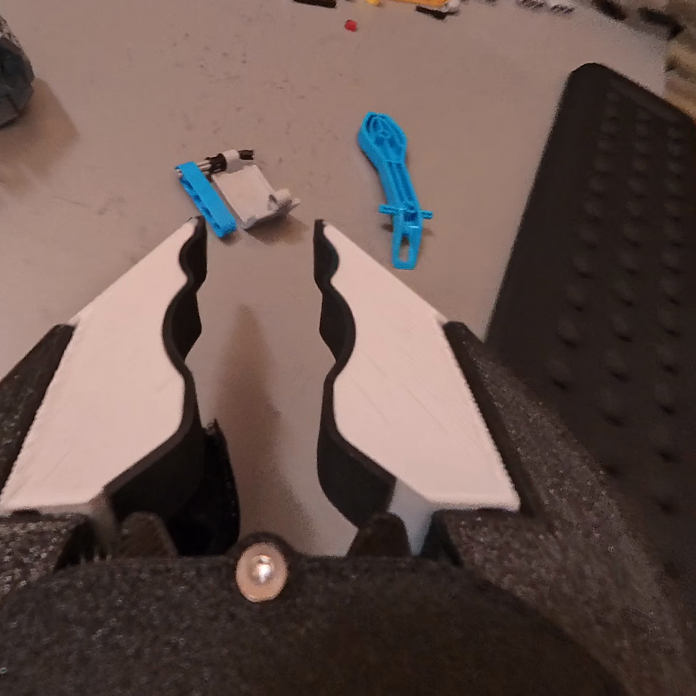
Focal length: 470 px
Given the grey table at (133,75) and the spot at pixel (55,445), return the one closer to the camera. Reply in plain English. Looking at the grey table at (133,75) and the spot at pixel (55,445), the camera sits closer to the spot at pixel (55,445).
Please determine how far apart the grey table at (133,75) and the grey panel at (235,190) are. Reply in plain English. The real-world distance between the grey table at (133,75) and the grey panel at (235,190) is approximately 8.6cm.
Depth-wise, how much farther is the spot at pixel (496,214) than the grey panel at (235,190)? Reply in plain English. The distance from the camera to the spot at pixel (496,214) minus the distance to the grey panel at (235,190) comes out to 6.6cm.
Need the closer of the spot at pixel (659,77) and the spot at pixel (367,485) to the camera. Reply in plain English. Checking the spot at pixel (659,77) against the spot at pixel (367,485), the one with less depth is the spot at pixel (367,485).
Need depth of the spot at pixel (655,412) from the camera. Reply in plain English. The spot at pixel (655,412) has a depth from the camera of 22.6cm.
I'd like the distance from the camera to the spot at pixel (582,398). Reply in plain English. The z-distance from the camera to the spot at pixel (582,398) is 21.3cm.
